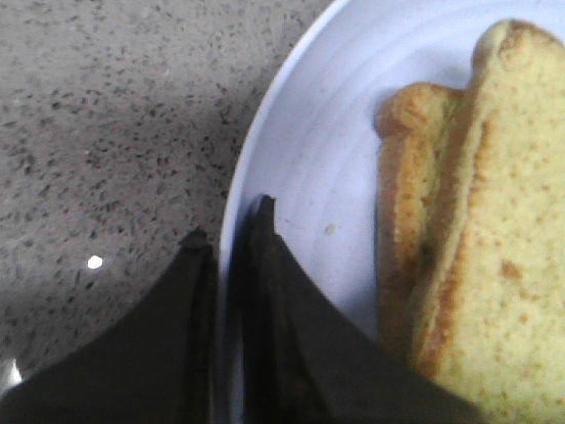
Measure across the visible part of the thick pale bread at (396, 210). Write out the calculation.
True size ≈ 6.6 cm
Endpoints: (378, 300), (424, 83)
Size in the image = √((424 − 378)² + (300 − 83)²) = 222 px
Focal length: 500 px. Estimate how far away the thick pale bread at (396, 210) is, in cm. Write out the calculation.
Distance from the camera = focal length × true size ÷ size in the image = 500 × 6.6 ÷ 222 = 14.9 cm
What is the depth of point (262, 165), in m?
0.137
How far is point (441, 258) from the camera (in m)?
0.125
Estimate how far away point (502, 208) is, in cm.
12.7
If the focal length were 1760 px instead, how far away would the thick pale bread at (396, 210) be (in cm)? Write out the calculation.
Distance from the camera = focal length × true size ÷ size in the image = 1760 × 6.6 ÷ 222 = 52.3 cm
